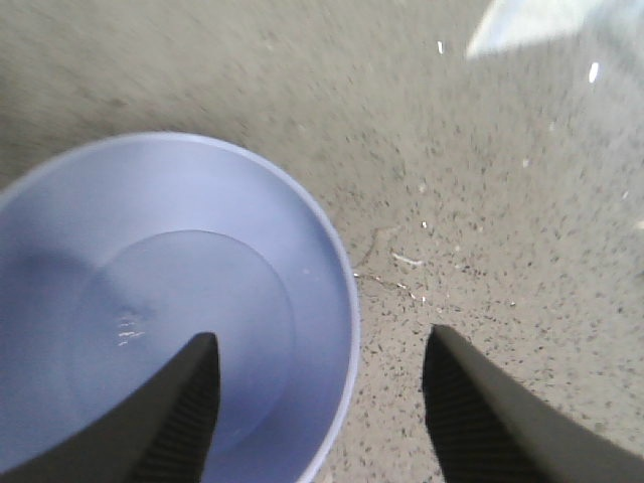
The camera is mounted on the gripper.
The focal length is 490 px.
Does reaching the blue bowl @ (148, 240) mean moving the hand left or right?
Looks like left.

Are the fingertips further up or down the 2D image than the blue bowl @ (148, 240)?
In the 2D image, the fingertips appear further down.

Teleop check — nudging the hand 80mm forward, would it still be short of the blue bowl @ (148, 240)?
Yes.

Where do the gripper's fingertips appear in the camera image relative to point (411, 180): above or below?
In the camera image, the gripper's fingertips are below point (411, 180).

